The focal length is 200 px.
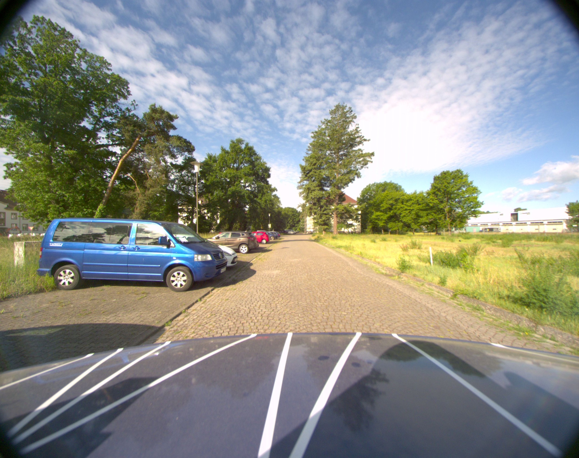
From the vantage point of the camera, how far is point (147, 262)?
17.4ft

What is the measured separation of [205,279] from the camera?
545 centimetres

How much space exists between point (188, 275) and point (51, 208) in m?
35.0

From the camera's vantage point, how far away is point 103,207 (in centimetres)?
2704

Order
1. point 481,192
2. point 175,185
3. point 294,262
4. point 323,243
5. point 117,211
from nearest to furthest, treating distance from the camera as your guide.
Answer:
1. point 294,262
2. point 323,243
3. point 117,211
4. point 481,192
5. point 175,185

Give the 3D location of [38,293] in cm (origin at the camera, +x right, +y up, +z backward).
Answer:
(-655, -162, -529)

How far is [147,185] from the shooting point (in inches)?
1161

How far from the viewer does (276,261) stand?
11469 millimetres

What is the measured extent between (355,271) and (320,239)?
75.3 ft

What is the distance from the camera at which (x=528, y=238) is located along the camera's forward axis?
23.7 meters

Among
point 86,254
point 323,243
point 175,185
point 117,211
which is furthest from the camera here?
point 175,185

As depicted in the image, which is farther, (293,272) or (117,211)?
(117,211)

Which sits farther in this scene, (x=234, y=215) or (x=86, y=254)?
(x=234, y=215)

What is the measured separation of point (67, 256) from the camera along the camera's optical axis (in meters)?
5.35

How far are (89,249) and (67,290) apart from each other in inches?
53.0

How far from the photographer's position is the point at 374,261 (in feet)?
32.8

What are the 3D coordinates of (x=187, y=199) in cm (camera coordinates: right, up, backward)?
(-1956, 602, -3841)

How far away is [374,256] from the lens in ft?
37.8

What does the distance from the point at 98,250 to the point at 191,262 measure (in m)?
2.47

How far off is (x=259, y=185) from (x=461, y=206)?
1676 inches

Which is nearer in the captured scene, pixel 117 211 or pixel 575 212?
pixel 117 211

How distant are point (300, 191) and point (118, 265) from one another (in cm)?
4800

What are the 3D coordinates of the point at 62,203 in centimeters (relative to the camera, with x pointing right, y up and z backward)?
(-2866, 342, -2551)
